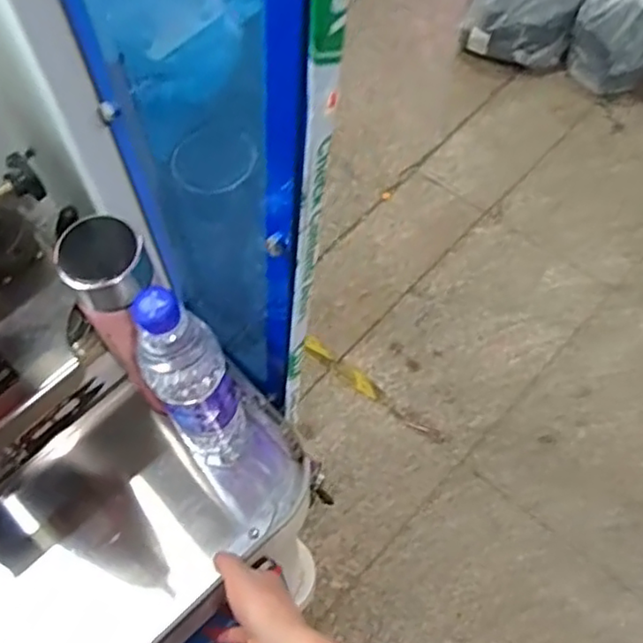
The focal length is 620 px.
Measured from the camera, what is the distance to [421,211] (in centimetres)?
177.8

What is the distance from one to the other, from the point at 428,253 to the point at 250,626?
1.371 m

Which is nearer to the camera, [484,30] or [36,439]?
[36,439]

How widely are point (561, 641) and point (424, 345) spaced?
72.6 cm

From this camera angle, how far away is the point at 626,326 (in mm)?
1597

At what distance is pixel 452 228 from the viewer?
1.753 meters

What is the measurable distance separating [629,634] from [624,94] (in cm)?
148.4

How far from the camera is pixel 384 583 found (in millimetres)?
1266

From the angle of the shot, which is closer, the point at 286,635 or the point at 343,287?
the point at 286,635

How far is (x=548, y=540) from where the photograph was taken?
1.304m

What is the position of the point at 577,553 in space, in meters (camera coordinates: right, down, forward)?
(0.537, 0.500, 1.294)

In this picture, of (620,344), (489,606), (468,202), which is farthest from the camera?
(468,202)

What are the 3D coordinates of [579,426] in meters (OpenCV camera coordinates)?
(0.585, 0.255, 1.455)

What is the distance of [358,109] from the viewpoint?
1.951m

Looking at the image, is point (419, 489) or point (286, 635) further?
point (419, 489)

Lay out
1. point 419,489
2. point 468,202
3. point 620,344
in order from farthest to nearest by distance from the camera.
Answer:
point 468,202, point 620,344, point 419,489

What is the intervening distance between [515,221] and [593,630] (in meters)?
1.034

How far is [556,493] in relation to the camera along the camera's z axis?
1.368m

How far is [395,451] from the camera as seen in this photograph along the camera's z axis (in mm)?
1410

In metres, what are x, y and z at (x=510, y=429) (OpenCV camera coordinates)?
(0.431, 0.263, 1.448)

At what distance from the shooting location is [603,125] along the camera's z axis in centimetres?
195.3

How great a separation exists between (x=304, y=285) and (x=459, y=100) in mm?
1815

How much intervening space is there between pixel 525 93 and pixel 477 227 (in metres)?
0.531
